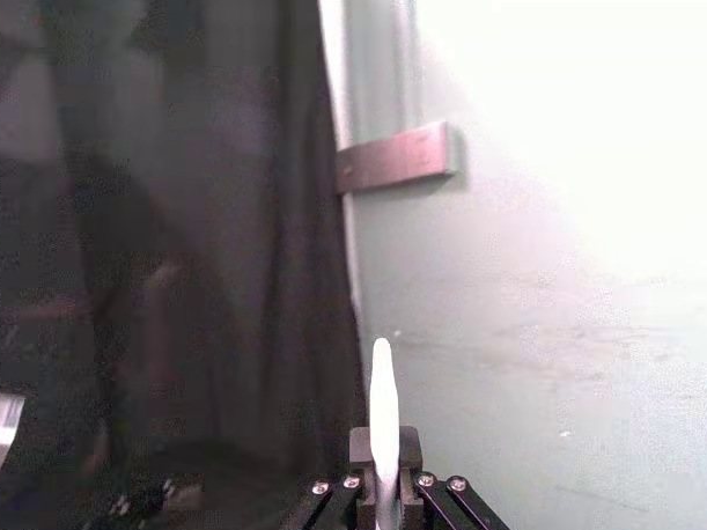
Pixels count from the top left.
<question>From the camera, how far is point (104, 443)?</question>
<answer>about 31.3 in</answer>
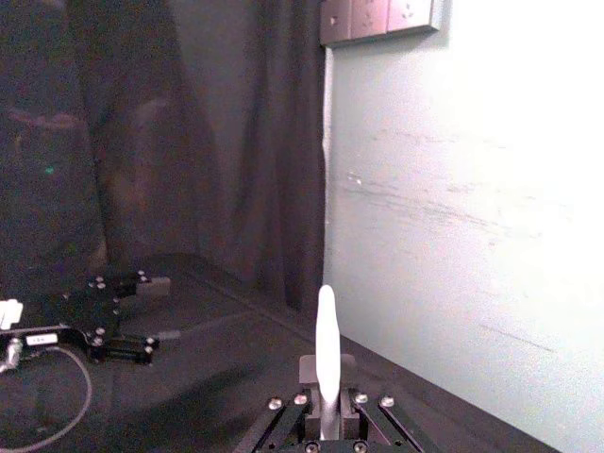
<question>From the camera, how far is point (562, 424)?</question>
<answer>about 25.1 in</answer>
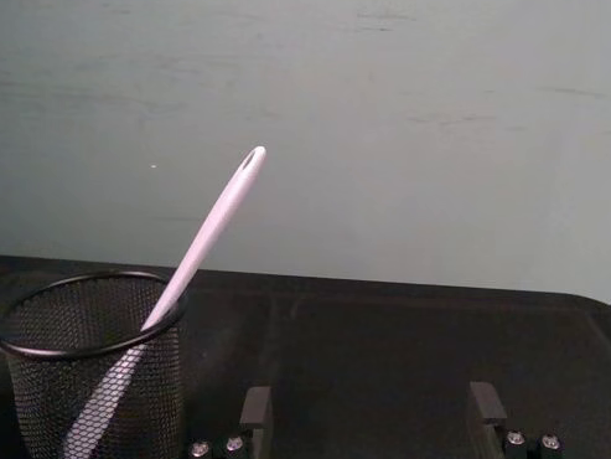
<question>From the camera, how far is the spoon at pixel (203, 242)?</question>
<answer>about 10.6 in</answer>
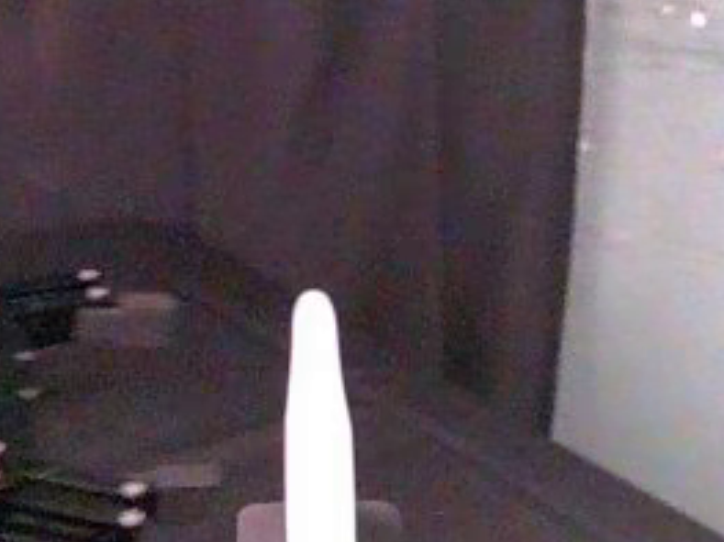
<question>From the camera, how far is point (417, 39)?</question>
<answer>about 34.1 in</answer>
